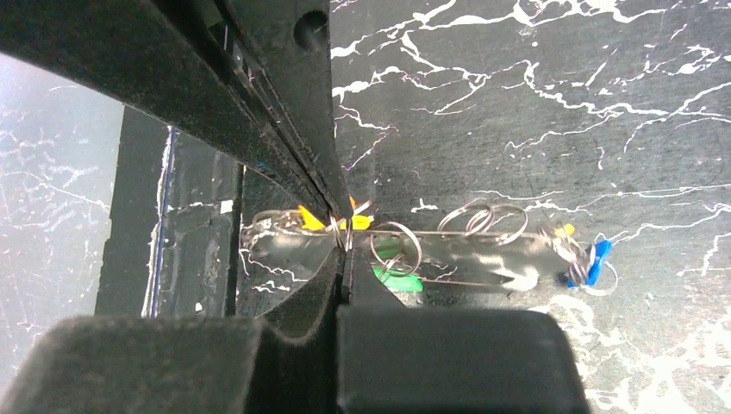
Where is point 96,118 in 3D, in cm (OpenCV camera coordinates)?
(-25.0, -8.5, 34.2)

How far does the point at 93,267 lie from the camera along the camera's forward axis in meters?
0.300

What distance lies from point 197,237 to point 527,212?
0.751 feet

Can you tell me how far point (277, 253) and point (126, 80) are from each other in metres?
0.197

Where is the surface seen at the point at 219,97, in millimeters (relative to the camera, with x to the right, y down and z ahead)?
(-31, -24, 78)

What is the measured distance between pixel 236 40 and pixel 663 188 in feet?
0.724

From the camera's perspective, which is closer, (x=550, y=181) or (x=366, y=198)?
(x=550, y=181)

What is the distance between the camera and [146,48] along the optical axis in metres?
0.060

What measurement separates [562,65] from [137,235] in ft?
1.070

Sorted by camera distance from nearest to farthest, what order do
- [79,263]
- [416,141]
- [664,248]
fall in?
[664,248] → [416,141] → [79,263]

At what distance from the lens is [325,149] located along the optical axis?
4.15 inches

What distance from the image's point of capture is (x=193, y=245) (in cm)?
27.9

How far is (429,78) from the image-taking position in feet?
0.820

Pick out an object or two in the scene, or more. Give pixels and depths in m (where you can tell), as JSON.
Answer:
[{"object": "blue key", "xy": [595, 259], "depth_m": 0.195}, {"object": "green key", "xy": [396, 278]}]

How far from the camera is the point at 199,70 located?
70 millimetres

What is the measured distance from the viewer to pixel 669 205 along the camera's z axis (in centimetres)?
19.2

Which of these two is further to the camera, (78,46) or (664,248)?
(664,248)

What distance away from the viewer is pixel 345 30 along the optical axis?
0.919 ft
